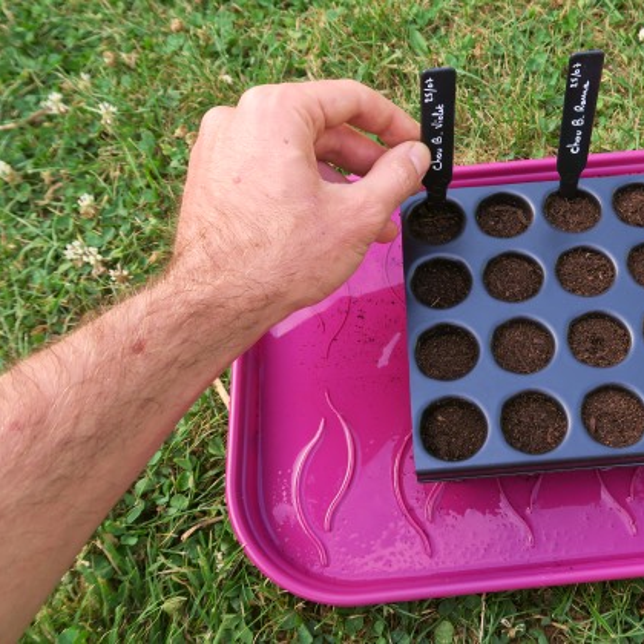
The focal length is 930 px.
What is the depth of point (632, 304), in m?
0.53
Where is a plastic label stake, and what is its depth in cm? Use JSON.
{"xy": [578, 117], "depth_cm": 50.8}
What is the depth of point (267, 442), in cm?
56.1
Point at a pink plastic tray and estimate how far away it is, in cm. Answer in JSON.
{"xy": [583, 520], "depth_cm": 52.9}
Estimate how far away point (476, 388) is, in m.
0.51
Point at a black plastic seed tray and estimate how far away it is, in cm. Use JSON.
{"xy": [565, 333], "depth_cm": 52.2}
